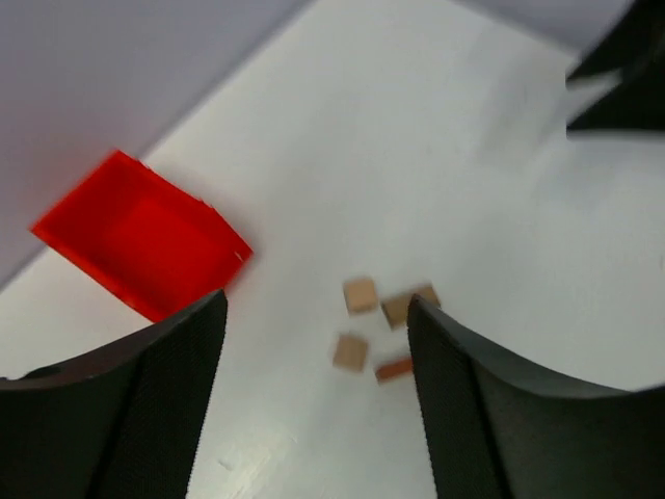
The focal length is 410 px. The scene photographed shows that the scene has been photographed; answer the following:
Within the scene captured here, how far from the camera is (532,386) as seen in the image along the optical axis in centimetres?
6.7

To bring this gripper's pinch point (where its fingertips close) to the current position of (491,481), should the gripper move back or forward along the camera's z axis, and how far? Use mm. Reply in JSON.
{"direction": "back", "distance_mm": 77}

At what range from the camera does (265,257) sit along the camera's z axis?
1.541 feet

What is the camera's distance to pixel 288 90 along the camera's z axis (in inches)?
22.29

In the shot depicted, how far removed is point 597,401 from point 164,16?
20.36 inches

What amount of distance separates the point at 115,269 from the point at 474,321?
15.85 inches

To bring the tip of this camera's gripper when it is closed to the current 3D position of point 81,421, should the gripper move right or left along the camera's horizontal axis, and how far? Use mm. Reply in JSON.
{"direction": "left", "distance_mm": 34}

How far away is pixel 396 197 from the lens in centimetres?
50.2

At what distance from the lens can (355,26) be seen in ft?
2.02

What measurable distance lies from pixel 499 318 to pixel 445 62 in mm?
379

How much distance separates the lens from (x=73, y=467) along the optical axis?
2.57 inches

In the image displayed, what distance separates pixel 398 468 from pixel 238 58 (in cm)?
55.3

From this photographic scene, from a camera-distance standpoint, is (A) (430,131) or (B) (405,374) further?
(A) (430,131)

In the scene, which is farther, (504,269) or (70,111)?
(504,269)

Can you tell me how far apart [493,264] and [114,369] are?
454 mm

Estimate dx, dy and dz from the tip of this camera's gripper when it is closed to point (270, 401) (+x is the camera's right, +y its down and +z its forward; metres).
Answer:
(-0.055, 0.133, 0.260)

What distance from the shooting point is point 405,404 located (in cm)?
41.0

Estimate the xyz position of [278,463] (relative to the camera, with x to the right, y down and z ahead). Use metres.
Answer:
(-0.050, 0.202, 0.388)

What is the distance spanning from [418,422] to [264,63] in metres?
0.51

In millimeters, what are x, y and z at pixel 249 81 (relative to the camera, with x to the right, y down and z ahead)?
(-115, -241, 572)

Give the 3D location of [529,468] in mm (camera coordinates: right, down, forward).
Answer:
(30, 32, 60)

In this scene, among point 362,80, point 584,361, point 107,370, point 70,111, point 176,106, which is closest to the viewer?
point 107,370

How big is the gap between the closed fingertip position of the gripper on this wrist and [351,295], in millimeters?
281

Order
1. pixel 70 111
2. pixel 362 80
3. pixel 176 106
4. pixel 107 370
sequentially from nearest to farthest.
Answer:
pixel 107 370, pixel 70 111, pixel 176 106, pixel 362 80

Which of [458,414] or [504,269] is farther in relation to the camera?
[504,269]

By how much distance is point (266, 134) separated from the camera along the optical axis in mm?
536

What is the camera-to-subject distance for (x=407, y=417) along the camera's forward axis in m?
0.41
